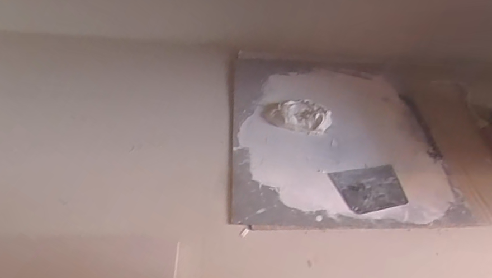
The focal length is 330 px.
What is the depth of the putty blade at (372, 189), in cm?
67.6
